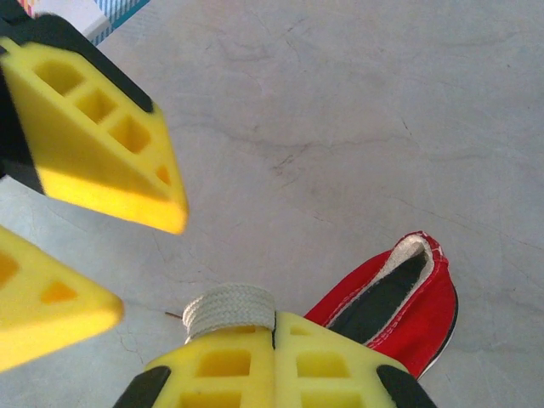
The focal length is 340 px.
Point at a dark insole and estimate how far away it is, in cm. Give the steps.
Location: (371, 310)
Edges: (372, 285), (396, 309)
Size in the image = √((396 − 372)² + (309 − 285)²) = 34 px
Actual size ≈ 1.7 cm
Depth = focal length × actual size / size in the image = 340 × 1.7 / 34 = 17.0 cm
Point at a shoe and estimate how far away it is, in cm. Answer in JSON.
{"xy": [395, 306], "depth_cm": 17.2}
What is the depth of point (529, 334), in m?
0.20
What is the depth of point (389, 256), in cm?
17.7
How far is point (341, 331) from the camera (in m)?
0.17
